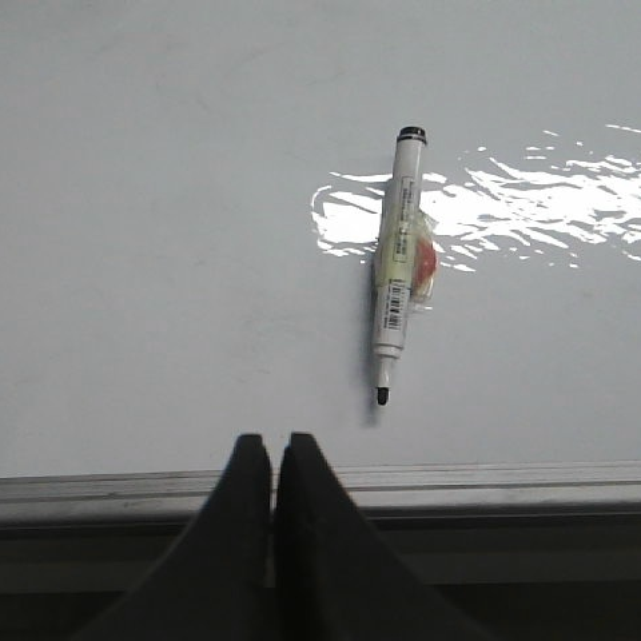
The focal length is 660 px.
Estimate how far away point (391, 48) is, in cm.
38.2
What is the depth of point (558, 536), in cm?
29.3
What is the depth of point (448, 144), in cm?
35.8
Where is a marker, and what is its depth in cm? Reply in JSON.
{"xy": [397, 267], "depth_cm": 30.4}
